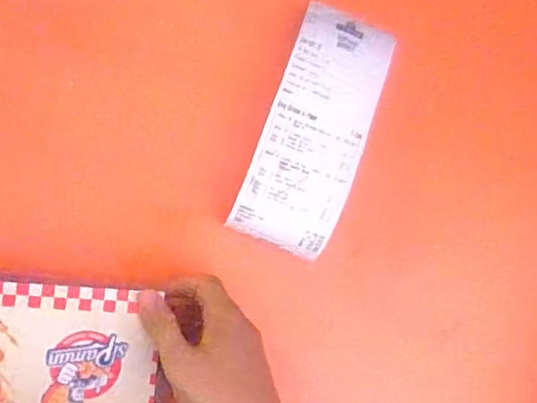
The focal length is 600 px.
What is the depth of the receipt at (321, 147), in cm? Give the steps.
Edge pixels: (358, 21), (273, 245)
True span ≈ 18.9 cm
Span in the image = sqrt((358 - 273)^2 + (245 - 21)^2) = 240 px
Distance from the camera = focal length * true span / span in the image = 600 * 18.9 / 240 = 47.2 cm
